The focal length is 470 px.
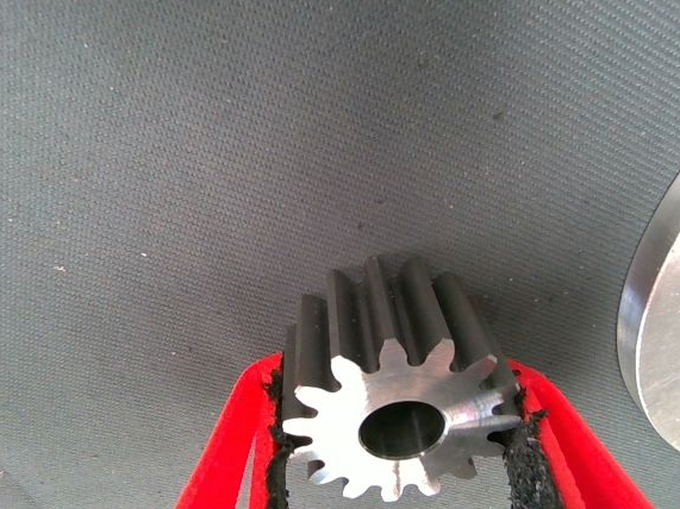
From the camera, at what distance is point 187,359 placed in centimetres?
9.9

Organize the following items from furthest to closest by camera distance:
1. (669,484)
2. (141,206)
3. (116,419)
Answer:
1. (669,484)
2. (116,419)
3. (141,206)

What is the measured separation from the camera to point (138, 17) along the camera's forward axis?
6.6cm

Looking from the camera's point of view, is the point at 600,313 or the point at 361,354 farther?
the point at 600,313

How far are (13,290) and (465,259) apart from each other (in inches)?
3.40

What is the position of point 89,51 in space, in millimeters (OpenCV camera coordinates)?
(-36, -30, 68)

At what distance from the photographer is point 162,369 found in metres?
0.100

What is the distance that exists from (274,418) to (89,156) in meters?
0.052

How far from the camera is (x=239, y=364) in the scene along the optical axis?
0.330ft

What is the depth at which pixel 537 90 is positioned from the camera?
0.244 ft

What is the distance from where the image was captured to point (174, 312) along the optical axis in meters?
0.092

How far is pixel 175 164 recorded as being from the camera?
0.253 feet

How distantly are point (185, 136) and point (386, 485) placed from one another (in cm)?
7.1

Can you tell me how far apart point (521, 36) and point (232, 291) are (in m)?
0.067

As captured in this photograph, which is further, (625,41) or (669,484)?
(669,484)

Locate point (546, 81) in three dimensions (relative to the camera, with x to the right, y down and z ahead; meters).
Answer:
(0.033, -0.028, 0.074)

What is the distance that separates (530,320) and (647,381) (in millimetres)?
31

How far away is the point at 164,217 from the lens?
0.269 ft

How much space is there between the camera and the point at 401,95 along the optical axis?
74mm

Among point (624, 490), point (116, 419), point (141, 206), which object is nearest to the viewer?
point (624, 490)

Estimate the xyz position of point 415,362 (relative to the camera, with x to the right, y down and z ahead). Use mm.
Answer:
(12, 17, 71)

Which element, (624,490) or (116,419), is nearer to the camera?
(624,490)

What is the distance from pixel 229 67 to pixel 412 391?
0.189 ft
